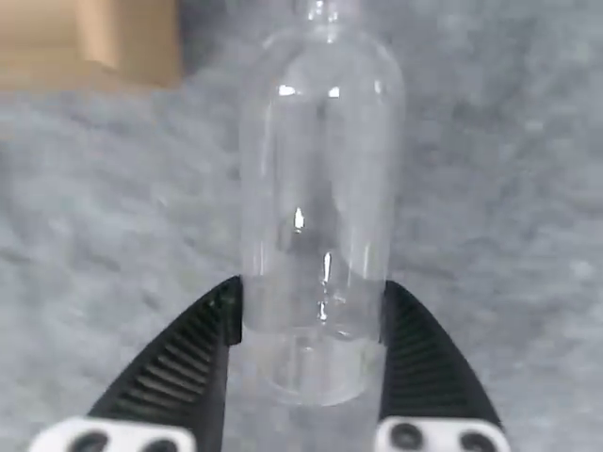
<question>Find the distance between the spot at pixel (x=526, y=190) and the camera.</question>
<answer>0.14 m or so.</answer>
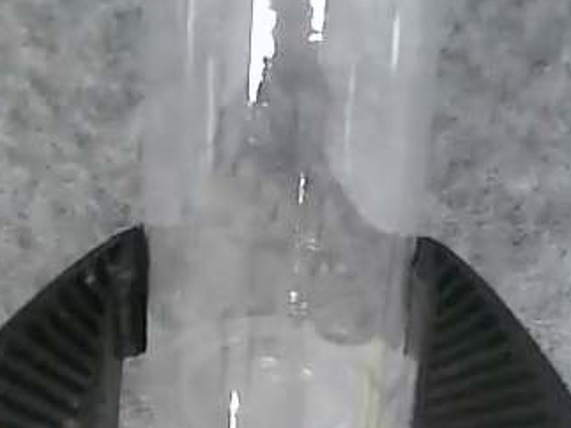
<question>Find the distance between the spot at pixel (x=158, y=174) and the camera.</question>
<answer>0.13 m or so.</answer>
